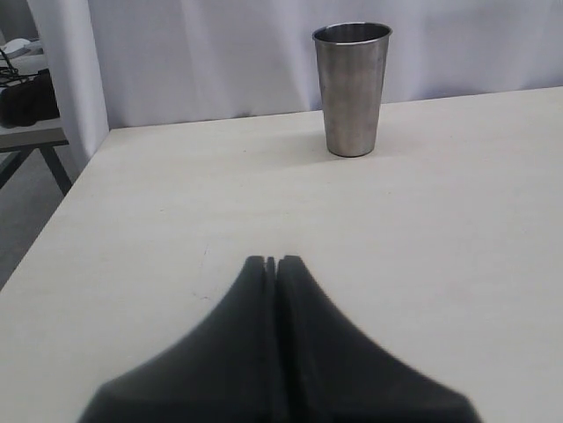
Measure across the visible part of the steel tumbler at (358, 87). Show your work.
Actual size: about 17.3 cm
Edges: (350, 23), (367, 152)
Size in the image = sqrt((367 - 350)^2 + (152 - 23)^2) = 130 px
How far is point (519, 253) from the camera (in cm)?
38.9
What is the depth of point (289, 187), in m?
0.519
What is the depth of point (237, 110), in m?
0.704
